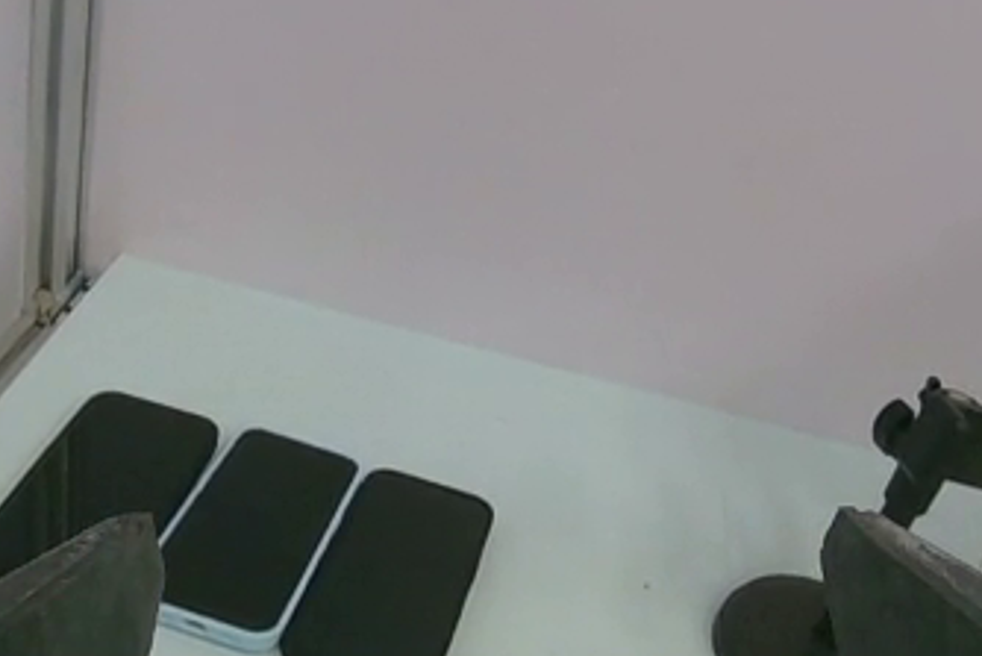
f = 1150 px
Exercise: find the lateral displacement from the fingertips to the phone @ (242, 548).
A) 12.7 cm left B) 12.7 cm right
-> A
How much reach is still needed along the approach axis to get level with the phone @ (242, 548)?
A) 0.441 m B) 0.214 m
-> B
